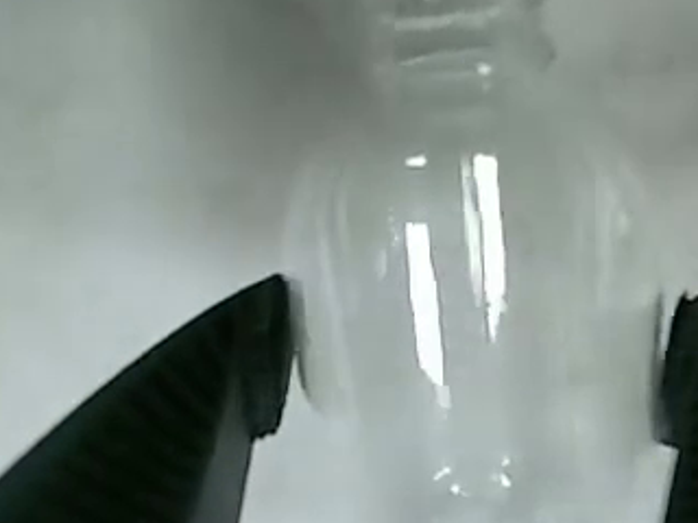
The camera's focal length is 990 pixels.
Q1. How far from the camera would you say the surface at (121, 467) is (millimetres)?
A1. I'd estimate 101 mm.

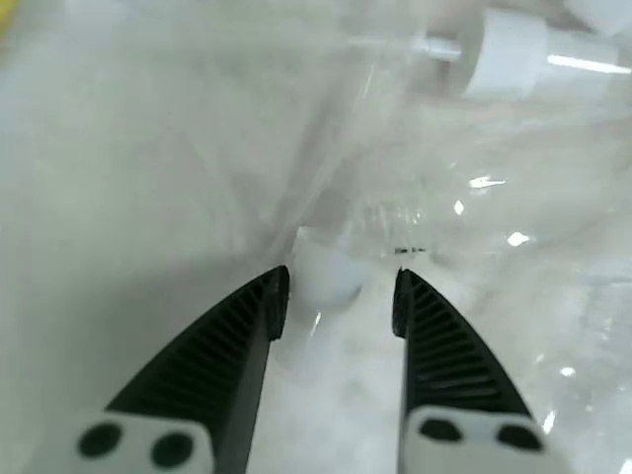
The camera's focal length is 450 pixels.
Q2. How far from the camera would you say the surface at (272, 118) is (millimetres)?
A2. I'd estimate 148 mm.

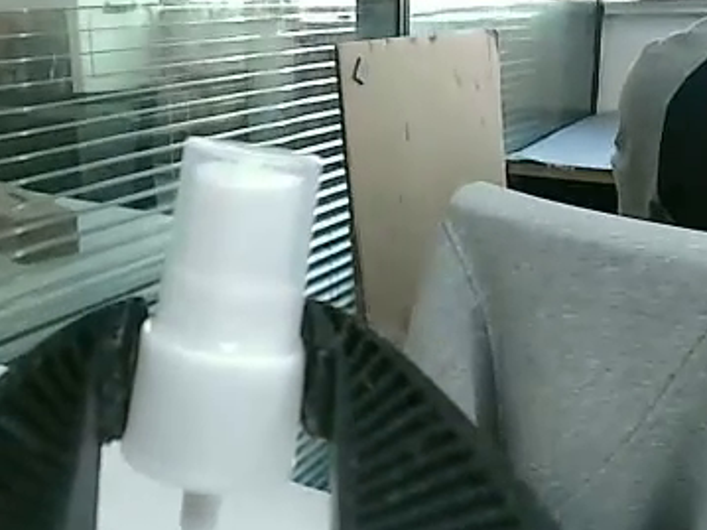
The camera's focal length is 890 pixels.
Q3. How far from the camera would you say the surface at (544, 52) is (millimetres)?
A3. I'd estimate 2089 mm.

